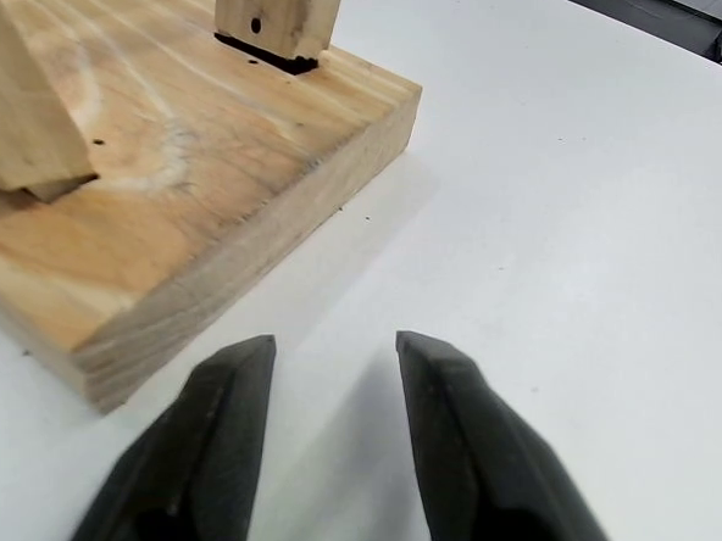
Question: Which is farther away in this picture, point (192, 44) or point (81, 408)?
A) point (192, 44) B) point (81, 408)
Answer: A

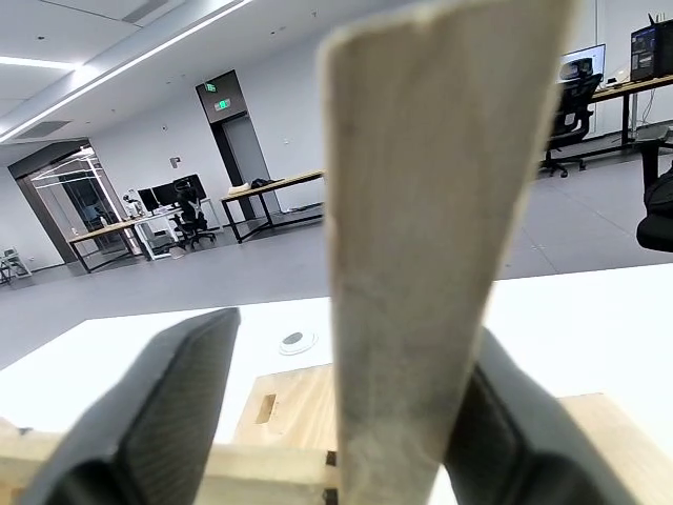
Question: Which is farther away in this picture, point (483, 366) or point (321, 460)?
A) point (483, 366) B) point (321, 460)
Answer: B

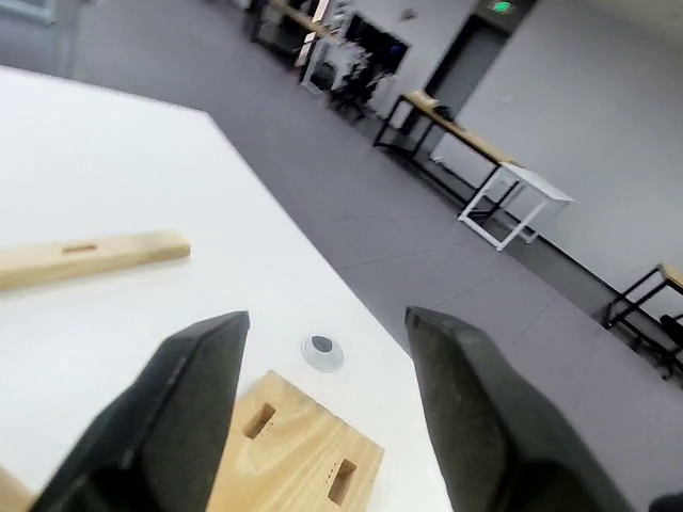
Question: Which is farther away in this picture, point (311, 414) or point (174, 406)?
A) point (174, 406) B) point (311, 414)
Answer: B

